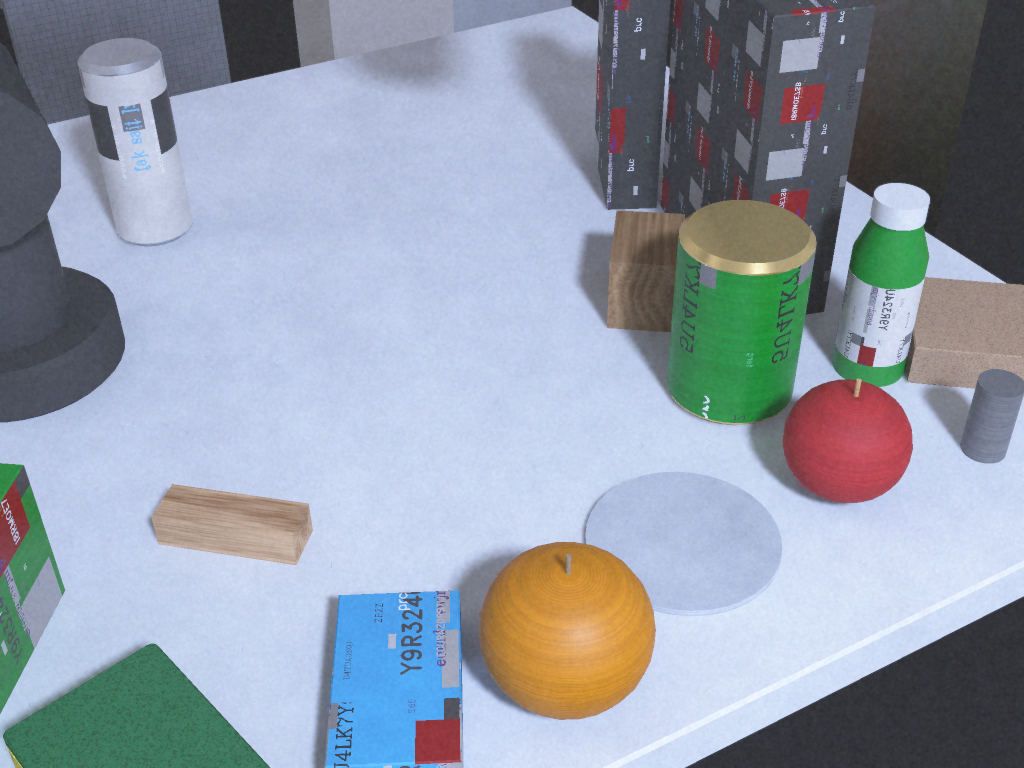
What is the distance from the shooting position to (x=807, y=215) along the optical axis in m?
0.77

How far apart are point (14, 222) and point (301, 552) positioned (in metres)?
0.23

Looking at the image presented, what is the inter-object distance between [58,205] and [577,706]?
0.60 meters

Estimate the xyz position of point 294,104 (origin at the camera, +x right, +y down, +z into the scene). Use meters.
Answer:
(-0.182, -0.234, 1.067)

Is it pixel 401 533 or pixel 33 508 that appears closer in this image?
pixel 33 508

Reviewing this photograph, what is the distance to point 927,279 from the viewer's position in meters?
0.80

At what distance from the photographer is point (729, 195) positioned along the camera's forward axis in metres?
0.79

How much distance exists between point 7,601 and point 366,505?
0.614ft

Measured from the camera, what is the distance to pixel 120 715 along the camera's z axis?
0.53 meters

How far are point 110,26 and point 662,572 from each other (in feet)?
8.12

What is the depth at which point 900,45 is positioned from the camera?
1780 mm

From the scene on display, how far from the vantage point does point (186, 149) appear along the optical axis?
1.01m

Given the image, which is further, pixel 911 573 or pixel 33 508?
pixel 911 573

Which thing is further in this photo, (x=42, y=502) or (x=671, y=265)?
(x=671, y=265)

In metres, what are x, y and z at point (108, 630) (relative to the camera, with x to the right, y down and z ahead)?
(-0.195, 0.119, 0.615)

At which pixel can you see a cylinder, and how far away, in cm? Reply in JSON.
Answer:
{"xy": [992, 416], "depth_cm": 68.4}

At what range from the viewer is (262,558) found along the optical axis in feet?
2.13

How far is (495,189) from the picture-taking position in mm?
950

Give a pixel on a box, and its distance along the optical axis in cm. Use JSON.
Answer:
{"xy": [766, 110], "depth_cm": 71.8}
